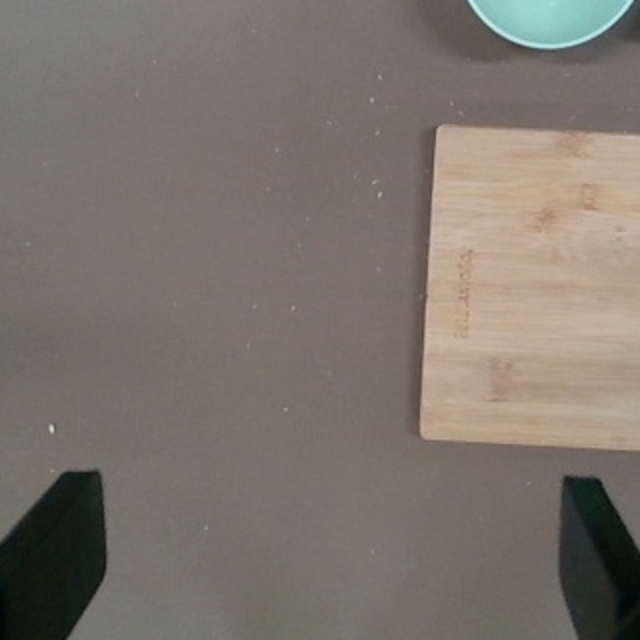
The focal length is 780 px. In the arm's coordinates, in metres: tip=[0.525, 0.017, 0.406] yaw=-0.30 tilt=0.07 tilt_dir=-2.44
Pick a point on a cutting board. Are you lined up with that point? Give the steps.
Cutting board: pixel (593, 261)
Spot straight below the gripper: (392, 196)
Gap right in the picture: about 0.145 m
Gap up in the picture: about -0.045 m
Picture right, in the arm's axes = (cos(yaw), sin(yaw)) = (cos(-0.30), sin(-0.30)) = (0.955, -0.296)
Picture up, in the arm's axes = (-sin(yaw), cos(yaw)) = (0.296, 0.955)
Move = gap right * picture right + gap up * picture up = 0.145 * (0.955, -0.296) + (-0.045) * (0.296, 0.955) = (0.125, -0.086) m
New position = tip + move = (0.525, 0.017) + (0.125, -0.086) = (0.650, -0.069) m
Distance to move = sqrt(0.125^2 + (-0.086)^2) = 0.152 m
Lined up (within 0.02 m)? 0.152 >= 0.02, so no
